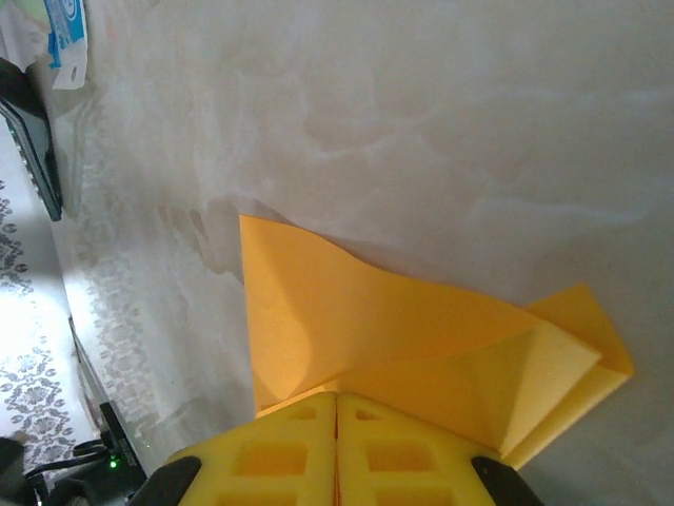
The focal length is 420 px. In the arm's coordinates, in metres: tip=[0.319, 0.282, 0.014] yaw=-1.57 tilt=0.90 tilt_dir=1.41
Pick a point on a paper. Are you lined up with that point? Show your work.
Paper: pixel (503, 374)
Going straight down, the gripper lands at: (352, 407)
Error right in the image ≈ 0.034 m
Error up in the image ≈ 0.027 m
Image right, in the arm's axes = (cos(yaw), sin(yaw)) = (cos(-1.57), sin(-1.57)) = (0.001, -1.000)
Image up, in the arm's axes = (-sin(yaw), cos(yaw)) = (1.000, 0.001)
Move = error right * image right + error up * image up = 0.034 * (0.001, -1.000) + 0.027 * (1.000, 0.001) = (0.027, -0.034) m
Goal = tip + move = (0.319, 0.282) + (0.027, -0.034) = (0.346, 0.248) m
Length of the move = sqrt(0.027^2 + (-0.034)^2) = 0.043 m
Lined up (within 0.02 m)? 0.043 >= 0.02, so no
